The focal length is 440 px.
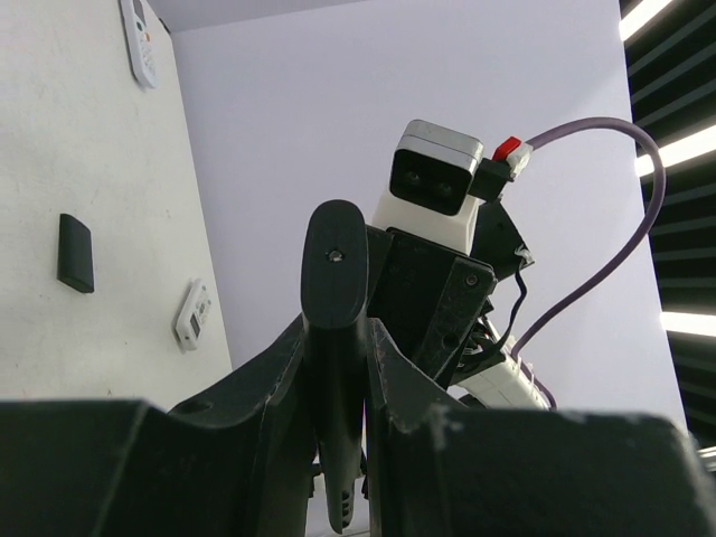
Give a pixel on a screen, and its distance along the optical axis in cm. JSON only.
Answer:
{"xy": [192, 319], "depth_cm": 59.1}

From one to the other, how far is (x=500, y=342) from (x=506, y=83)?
2.293 ft

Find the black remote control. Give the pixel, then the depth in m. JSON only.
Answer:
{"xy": [75, 254], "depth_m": 0.369}

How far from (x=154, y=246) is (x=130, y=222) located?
0.202 feet

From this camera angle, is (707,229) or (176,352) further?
(707,229)

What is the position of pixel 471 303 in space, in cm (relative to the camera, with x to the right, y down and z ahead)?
(6.0, 1.6, 22.9)

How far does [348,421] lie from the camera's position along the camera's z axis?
11.3 cm

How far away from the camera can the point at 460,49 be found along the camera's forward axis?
0.892 metres

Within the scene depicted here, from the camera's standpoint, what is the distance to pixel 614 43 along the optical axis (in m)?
0.911

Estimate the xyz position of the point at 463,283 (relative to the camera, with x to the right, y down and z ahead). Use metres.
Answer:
(0.057, 0.005, 0.231)

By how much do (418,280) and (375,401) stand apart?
16.4 cm

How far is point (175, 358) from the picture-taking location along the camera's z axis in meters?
0.555

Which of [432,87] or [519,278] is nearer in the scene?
[519,278]

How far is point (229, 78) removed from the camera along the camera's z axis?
0.874 metres

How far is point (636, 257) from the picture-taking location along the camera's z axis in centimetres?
90.4

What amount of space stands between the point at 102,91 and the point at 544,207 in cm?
78.0

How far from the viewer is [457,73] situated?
889 mm

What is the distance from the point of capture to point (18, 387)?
0.288 m
